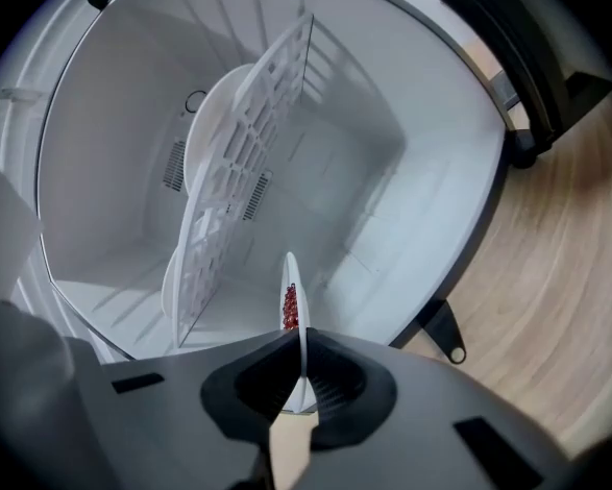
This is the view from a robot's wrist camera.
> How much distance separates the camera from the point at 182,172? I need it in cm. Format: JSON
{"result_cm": 23.2}
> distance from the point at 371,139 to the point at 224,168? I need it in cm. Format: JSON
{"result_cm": 21.7}
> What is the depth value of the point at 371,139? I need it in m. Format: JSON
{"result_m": 0.209}
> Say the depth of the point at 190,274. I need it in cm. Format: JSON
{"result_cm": 13.2}
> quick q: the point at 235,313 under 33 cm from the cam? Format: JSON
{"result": true}
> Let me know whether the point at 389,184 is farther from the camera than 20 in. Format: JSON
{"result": false}
